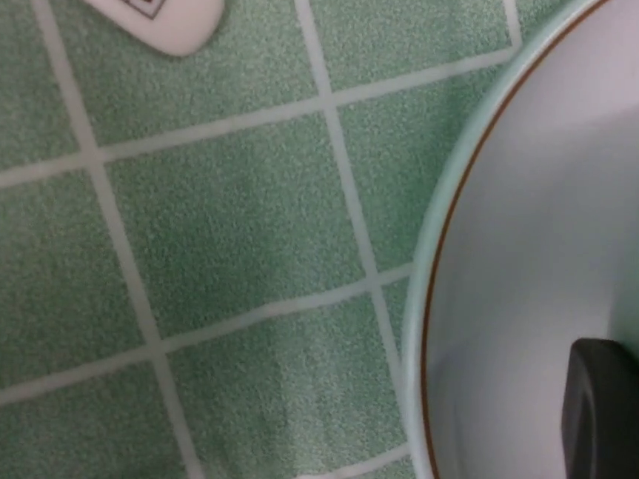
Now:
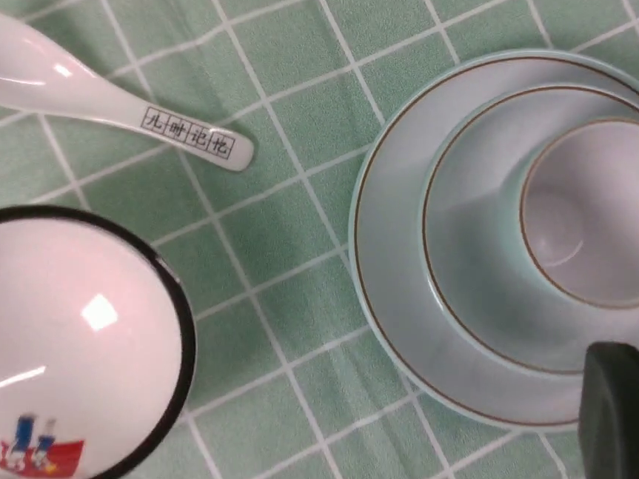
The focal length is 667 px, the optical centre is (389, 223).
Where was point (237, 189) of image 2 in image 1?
[164, 101]
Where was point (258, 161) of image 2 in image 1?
[228, 39]
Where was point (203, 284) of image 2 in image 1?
[43, 319]
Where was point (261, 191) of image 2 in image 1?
[221, 116]
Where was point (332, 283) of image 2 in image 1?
[341, 348]
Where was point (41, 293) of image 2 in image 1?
out of view
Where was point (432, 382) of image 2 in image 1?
out of view
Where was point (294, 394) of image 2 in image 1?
out of view
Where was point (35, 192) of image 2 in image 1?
out of view
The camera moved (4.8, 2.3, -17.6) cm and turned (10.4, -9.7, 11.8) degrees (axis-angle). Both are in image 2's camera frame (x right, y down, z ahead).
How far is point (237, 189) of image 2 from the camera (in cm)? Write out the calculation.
In image 1: (164, 101)
Lens distortion: small
With the camera's turn undone = (164, 101) rotated by (-10.4, 9.7, -11.8) degrees = (279, 260)
Shift in y = 260 − 189 = 71 px
Pixels from centre = 260 − 223 = 37 px
Depth = (focal length × move down − pixels from centre × move ahead) / shift = (667 × 2.3 − 37 × (-17.6)) / 71 = (1534.1 − (-651.2)) / 71 = 2185.3 / 71 = 30.8 cm
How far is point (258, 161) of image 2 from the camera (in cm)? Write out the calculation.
In image 1: (228, 39)
Lens distortion: small
With the camera's turn undone = (228, 39) rotated by (-10.4, 9.7, -11.8) degrees = (326, 190)
Shift in x = 326 − 258 = 68 px
Pixels from centre = 326 − 389 = -63 px
Depth = (focal length × move right − pixels from centre × move ahead) / shift = (667 × 4.8 − (-63) × (-17.6)) / 68 = (3201.6 − 1108.8) / 68 = 2092.8 / 68 = 30.8 cm
